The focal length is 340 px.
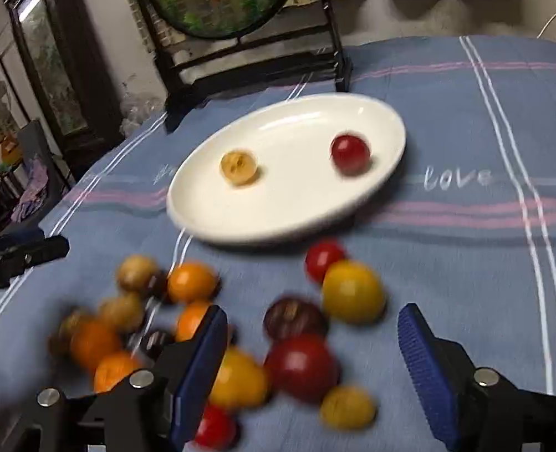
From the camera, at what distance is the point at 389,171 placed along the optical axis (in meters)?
0.262

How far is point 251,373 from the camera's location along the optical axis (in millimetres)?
181

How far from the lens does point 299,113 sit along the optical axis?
42.6 centimetres

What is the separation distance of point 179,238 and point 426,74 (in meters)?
0.410

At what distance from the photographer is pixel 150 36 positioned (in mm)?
567

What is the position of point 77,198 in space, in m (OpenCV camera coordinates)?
(-0.348, -0.047, 0.515)

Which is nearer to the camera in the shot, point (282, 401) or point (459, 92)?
point (282, 401)

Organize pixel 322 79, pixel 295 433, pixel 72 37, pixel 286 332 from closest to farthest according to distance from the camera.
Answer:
pixel 295 433
pixel 286 332
pixel 322 79
pixel 72 37

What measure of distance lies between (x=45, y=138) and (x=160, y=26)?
1035 millimetres

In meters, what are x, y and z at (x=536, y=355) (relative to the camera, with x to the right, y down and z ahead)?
(0.148, 0.077, 0.145)

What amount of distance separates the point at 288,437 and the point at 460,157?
0.905ft

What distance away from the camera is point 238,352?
19.4 centimetres

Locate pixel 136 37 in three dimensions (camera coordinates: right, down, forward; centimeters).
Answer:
(-69.0, -87.6, 133.5)

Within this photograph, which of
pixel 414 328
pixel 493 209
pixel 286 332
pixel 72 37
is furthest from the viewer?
pixel 72 37

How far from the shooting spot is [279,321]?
21.1 cm

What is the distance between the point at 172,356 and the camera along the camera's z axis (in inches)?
3.48

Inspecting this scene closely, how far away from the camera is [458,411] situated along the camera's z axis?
0.062m

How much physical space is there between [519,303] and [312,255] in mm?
147

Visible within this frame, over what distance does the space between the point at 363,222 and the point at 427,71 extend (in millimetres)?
326

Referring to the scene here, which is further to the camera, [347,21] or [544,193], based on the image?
[347,21]

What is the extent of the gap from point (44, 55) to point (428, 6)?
1812mm

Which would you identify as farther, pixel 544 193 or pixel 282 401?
pixel 544 193

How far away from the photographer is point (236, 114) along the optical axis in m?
0.547
